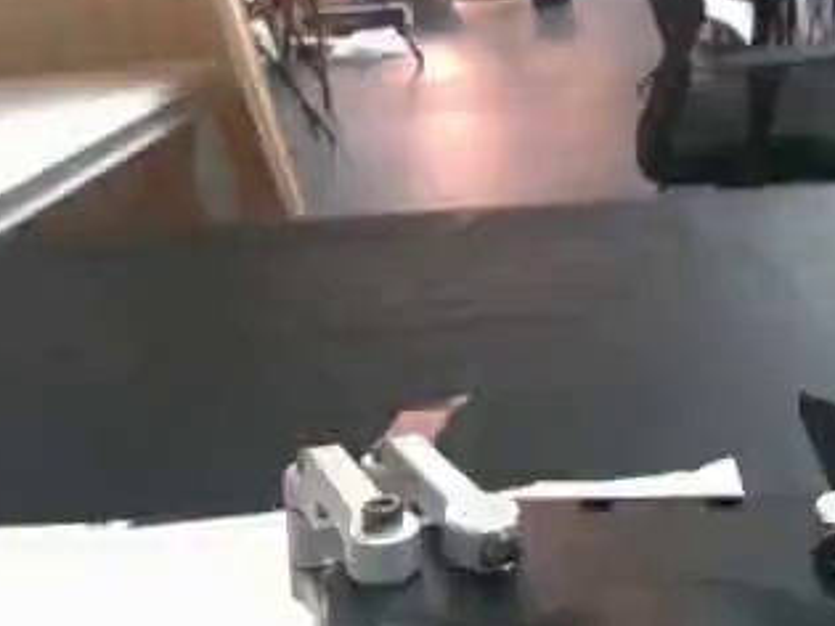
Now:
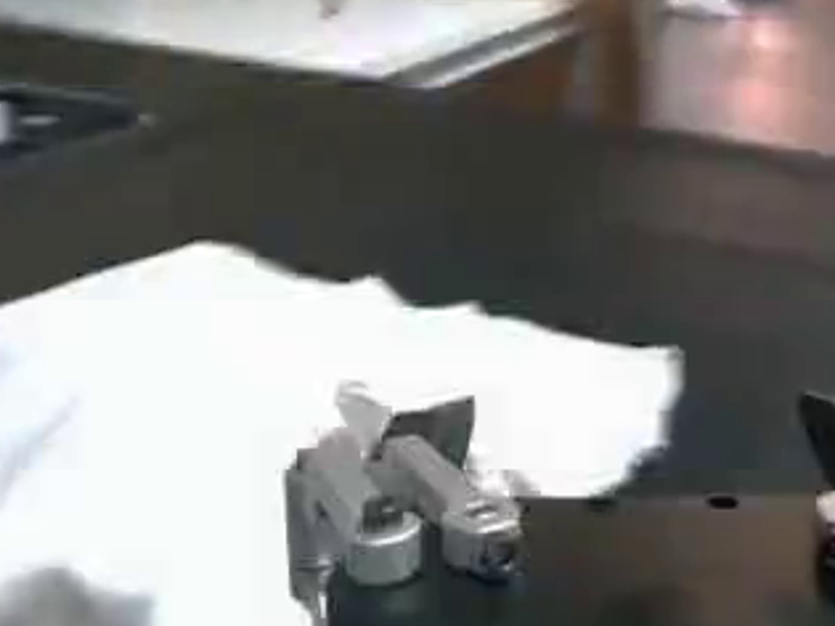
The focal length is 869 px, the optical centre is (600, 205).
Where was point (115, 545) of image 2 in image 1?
out of view
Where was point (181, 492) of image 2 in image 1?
out of view
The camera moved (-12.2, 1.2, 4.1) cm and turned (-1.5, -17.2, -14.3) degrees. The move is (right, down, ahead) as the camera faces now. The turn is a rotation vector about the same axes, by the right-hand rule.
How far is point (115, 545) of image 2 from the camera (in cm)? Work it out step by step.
Same point in image 1: out of view, so can't triangulate
Estimated depth ≈ 25.3 cm
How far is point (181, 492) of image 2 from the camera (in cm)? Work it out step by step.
Same point in image 1: out of view, so can't triangulate
Estimated depth ≈ 27.3 cm
